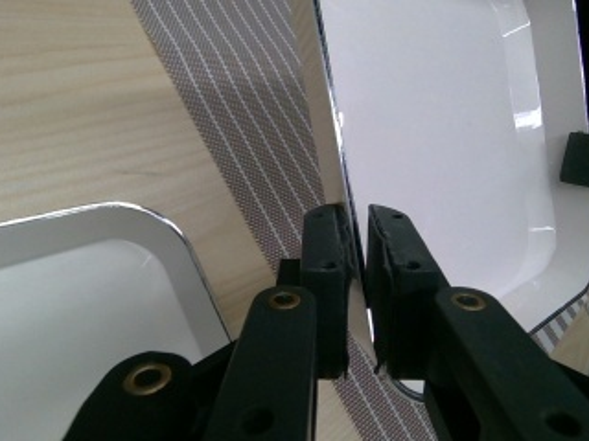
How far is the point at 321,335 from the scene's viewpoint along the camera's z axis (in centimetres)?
7.8

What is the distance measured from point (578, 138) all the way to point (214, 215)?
176 millimetres

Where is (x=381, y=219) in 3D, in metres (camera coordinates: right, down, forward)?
(0.021, 0.000, 0.095)

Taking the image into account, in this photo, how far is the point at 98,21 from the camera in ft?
0.753

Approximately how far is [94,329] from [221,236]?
0.233 feet

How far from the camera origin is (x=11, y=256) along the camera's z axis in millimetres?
153

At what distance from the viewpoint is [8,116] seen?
184mm

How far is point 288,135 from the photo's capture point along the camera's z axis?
25.8 centimetres

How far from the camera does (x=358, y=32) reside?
137 mm

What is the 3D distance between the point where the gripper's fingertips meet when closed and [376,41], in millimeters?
80

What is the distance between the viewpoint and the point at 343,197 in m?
0.102

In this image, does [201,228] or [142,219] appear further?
[201,228]

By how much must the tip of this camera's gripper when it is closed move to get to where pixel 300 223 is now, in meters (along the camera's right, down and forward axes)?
(-0.013, -0.006, 0.120)

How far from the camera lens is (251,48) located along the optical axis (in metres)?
0.277

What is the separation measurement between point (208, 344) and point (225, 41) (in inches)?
7.83

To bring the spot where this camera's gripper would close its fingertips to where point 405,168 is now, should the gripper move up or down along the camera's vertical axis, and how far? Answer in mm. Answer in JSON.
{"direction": "up", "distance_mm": 27}

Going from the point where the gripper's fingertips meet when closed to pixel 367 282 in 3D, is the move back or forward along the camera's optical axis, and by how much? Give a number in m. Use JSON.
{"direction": "back", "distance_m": 0.018}

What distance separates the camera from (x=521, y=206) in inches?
7.21

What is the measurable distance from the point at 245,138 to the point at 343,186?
0.493 ft

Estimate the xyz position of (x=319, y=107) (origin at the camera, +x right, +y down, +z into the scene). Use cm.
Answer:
(0.7, -3.1, 10.9)

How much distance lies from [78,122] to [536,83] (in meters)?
0.221

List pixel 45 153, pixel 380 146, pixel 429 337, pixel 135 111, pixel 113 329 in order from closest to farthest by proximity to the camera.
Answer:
pixel 429 337 < pixel 380 146 < pixel 113 329 < pixel 45 153 < pixel 135 111

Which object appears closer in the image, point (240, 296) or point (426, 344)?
point (426, 344)

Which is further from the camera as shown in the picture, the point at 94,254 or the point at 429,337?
the point at 94,254

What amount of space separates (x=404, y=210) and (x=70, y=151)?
0.152 metres

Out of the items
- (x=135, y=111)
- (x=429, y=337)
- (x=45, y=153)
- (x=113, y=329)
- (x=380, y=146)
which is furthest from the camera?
(x=135, y=111)

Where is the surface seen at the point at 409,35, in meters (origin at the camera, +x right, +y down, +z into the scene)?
(0.046, -0.073, 0.155)
